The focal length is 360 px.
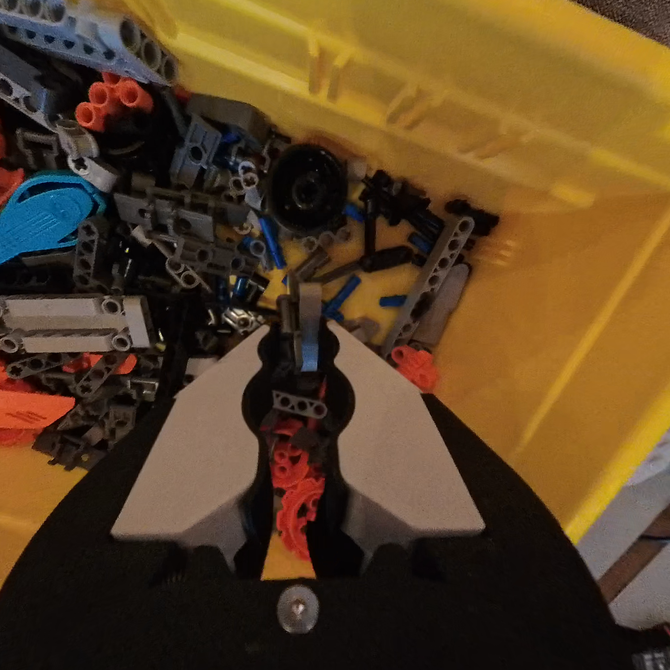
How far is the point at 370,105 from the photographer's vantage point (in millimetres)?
106

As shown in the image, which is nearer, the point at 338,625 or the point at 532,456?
the point at 338,625

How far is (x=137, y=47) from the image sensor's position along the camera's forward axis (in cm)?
9.5

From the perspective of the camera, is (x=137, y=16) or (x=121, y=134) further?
(x=121, y=134)

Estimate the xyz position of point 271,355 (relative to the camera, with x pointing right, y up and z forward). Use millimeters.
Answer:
(-22, -8, 120)

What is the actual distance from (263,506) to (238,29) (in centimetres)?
10.9

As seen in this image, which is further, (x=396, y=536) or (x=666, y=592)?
(x=666, y=592)

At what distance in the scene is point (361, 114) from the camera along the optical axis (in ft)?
0.362

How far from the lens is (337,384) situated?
102 mm

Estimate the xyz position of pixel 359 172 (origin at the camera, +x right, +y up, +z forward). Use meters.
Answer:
(0.009, 0.062, 0.148)

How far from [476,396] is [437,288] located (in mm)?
51

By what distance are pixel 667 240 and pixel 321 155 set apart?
0.102 m

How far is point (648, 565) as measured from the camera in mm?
244

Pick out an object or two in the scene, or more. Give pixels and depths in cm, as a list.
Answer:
- black wheel [308, 192]: 14.1 cm

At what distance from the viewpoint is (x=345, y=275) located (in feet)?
0.561

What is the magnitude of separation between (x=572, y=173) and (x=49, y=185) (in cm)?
17.2

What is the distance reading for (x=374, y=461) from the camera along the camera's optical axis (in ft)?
0.251

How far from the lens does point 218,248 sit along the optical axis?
14.8 centimetres
